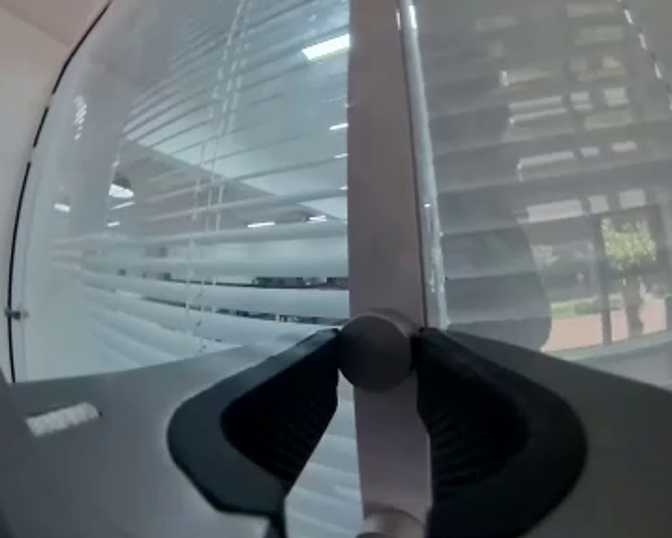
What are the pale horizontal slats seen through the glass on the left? They are window blinds.
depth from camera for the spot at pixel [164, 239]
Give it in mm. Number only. 280
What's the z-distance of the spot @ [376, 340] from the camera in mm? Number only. 114
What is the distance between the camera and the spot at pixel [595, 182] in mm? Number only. 109
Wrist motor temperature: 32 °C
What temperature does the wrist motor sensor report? 32 °C
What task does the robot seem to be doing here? It seems to be gripping a round knob or handle on a glass door or window.
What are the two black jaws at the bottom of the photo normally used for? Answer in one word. Gripping
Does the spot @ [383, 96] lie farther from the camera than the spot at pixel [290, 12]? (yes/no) no
